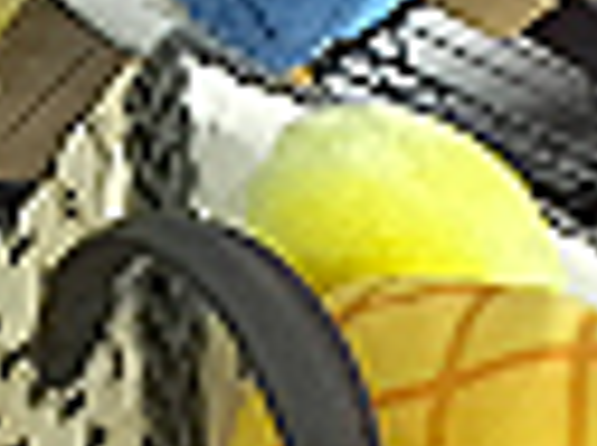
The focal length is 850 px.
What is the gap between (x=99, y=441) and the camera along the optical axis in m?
0.149

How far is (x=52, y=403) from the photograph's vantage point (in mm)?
161

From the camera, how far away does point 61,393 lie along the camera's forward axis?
0.522 feet

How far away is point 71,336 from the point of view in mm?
152

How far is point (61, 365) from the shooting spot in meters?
0.156

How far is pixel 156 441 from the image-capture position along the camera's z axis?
0.457 feet
